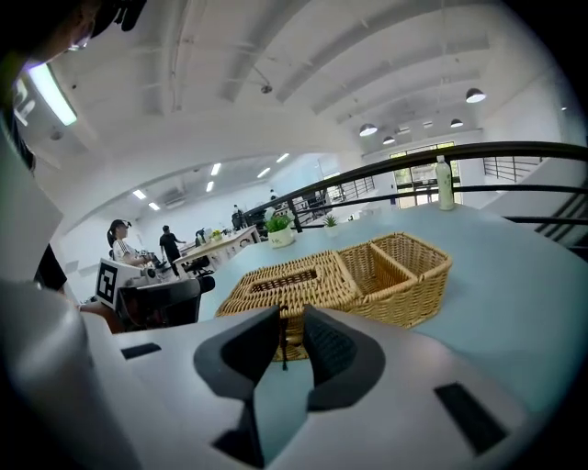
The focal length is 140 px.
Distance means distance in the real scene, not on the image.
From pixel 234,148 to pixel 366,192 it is 6.1m.
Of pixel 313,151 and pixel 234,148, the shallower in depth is pixel 234,148.
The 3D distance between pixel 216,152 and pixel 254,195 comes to 3.6m.
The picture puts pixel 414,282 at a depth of 0.1m.
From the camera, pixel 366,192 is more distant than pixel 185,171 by 4.2m.
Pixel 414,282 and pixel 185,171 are 3.1m apart.
